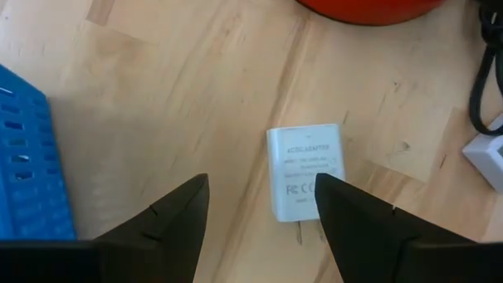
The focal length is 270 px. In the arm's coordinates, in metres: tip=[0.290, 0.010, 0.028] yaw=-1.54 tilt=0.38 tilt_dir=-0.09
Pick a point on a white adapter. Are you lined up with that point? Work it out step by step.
White adapter: at (305, 146)
Spot straight below the gripper: (254, 172)
Offset right in the picture: about 0.023 m
Offset up in the picture: about 0.014 m
Picture right, in the arm's axes = (cos(yaw), sin(yaw)) = (cos(-1.54), sin(-1.54)) = (0.031, -1.000)
Picture up, in the arm's axes = (-sin(yaw), cos(yaw)) = (1.000, 0.031)
Move = offset right * picture right + offset up * picture up = 0.023 * (0.031, -1.000) + 0.014 * (1.000, 0.031) = (0.015, -0.023) m
Target = tip + move = (0.290, 0.010) + (0.015, -0.023) = (0.305, -0.013) m
Distance to move = sqrt(0.015^2 + (-0.023)^2) = 0.027 m
Lined up (within 0.02 m)? 0.027 >= 0.02, so no
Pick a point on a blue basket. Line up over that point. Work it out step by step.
Blue basket: at (20, 205)
Spot straight below the gripper: (254, 172)
Offset right in the picture: about -0.097 m
Offset up in the picture: about -0.008 m
Picture right, in the arm's axes = (cos(yaw), sin(yaw)) = (cos(-1.54), sin(-1.54)) = (0.031, -1.000)
Picture up, in the arm's axes = (-sin(yaw), cos(yaw)) = (1.000, 0.031)
Move = offset right * picture right + offset up * picture up = -0.097 * (0.031, -1.000) + (-0.008) * (1.000, 0.031) = (-0.011, 0.097) m
Target = tip + move = (0.290, 0.010) + (-0.011, 0.097) = (0.279, 0.107) m
Distance to move = sqrt((-0.011)^2 + 0.097^2) = 0.098 m
Lined up to begin with (within 0.02 m)? 0.098 >= 0.02, so no
